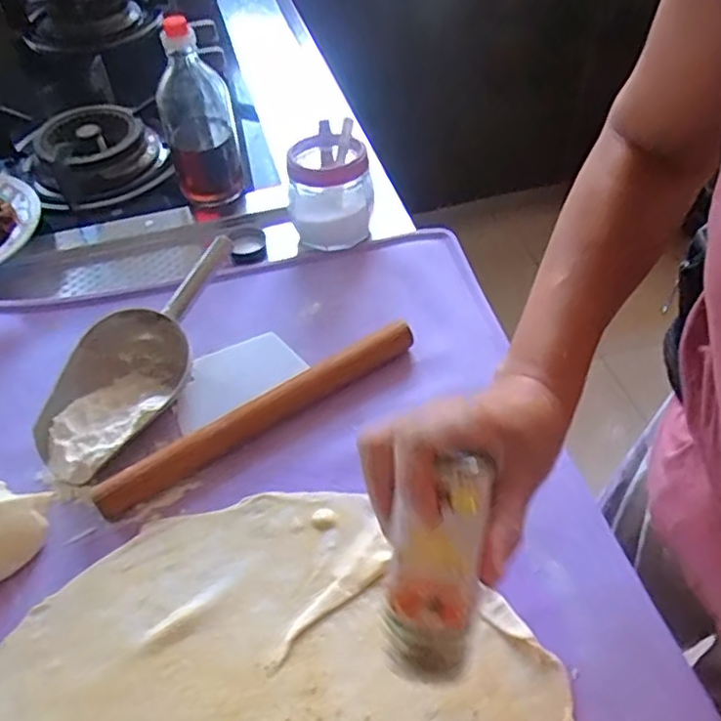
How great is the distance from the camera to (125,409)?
0.543 m

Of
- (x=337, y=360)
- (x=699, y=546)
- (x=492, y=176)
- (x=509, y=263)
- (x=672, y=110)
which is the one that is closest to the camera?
(x=672, y=110)

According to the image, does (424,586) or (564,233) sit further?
(564,233)

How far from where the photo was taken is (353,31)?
4.814 feet

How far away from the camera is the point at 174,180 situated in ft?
2.507

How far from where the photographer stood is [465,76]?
192.6 centimetres

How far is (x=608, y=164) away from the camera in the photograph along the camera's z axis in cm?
41.0

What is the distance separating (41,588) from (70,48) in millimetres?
795

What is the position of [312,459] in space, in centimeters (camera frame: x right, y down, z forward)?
(-3.8, 7.7, 52.3)

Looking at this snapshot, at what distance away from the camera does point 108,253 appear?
696 mm

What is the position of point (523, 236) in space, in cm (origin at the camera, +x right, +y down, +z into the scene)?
(46.4, -35.2, 191.2)

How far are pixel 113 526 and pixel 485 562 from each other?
0.993ft

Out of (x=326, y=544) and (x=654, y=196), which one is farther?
(x=326, y=544)

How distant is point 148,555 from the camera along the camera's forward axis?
18.64 inches

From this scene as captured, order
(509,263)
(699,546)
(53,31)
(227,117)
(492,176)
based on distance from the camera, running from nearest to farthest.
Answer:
1. (699,546)
2. (227,117)
3. (53,31)
4. (509,263)
5. (492,176)

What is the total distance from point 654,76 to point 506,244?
1536 millimetres

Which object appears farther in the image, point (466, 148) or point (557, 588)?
point (466, 148)

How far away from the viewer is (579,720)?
15.49 inches

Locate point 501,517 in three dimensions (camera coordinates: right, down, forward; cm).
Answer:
(6.8, 7.5, 32.1)

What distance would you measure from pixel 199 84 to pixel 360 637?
0.517 meters

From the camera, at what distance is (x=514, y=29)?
193.0 centimetres

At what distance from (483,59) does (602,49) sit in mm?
443

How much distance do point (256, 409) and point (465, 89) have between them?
1679 millimetres
